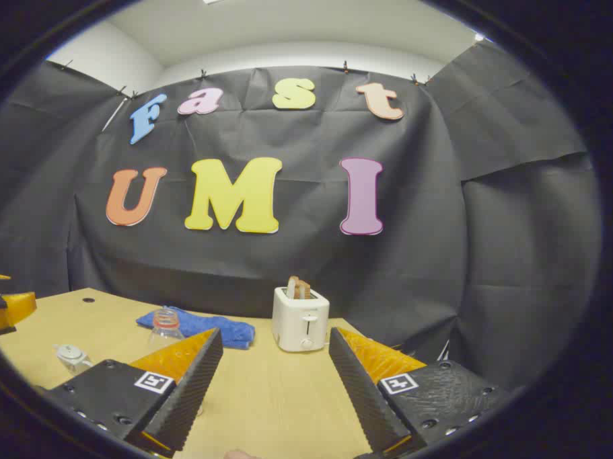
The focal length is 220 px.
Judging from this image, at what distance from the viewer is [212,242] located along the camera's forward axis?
2.319 ft

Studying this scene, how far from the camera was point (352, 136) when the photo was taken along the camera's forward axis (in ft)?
2.52

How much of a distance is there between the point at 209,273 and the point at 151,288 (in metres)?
0.29

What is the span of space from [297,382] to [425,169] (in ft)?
2.75

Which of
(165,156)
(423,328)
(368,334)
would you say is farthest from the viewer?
(165,156)

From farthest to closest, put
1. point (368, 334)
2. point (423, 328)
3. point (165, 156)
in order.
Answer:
point (165, 156)
point (368, 334)
point (423, 328)

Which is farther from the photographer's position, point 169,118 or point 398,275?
point 169,118

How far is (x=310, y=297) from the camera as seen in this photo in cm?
58.9

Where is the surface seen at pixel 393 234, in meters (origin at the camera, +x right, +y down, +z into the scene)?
(0.299, 0.016, 0.694)

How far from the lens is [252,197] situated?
0.73 metres

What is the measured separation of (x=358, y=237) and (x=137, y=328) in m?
0.77

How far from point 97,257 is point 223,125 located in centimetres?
94.4

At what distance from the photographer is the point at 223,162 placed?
2.497 ft

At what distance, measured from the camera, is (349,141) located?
764 millimetres

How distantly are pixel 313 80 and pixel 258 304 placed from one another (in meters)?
1.20

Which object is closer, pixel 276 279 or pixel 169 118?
pixel 276 279

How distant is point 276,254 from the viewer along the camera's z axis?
0.71 meters

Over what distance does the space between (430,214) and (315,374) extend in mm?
657

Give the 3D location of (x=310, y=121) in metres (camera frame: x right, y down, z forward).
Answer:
(0.030, -0.509, 0.803)

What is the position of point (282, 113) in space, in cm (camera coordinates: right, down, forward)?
(-8.5, -57.4, 81.0)

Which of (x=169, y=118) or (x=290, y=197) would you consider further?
(x=169, y=118)

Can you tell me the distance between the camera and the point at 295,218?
2.367 ft

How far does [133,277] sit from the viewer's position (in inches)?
26.07
